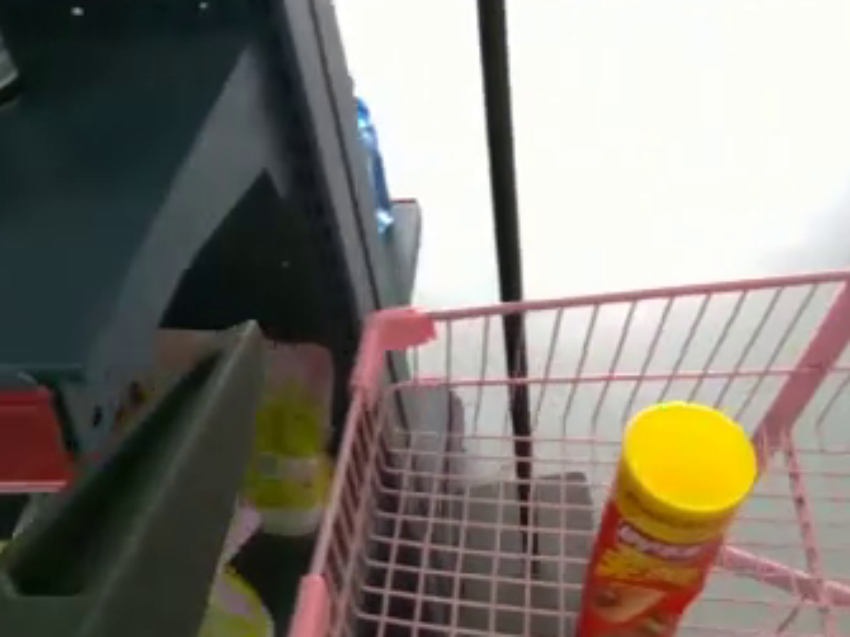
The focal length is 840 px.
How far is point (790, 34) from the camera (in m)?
2.27
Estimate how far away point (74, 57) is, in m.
0.47
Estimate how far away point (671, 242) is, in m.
1.76
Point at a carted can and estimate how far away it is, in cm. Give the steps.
Position in the image: (660, 534)
Endpoints: (602, 524), (717, 556)
Size in the image = √((717 − 602)² + (556 − 524)²) = 119 px
Actual size ≈ 6.1 cm
Distance from the camera = focal length × actual size / size in the image = 840 × 6.1 / 119 = 43.1 cm
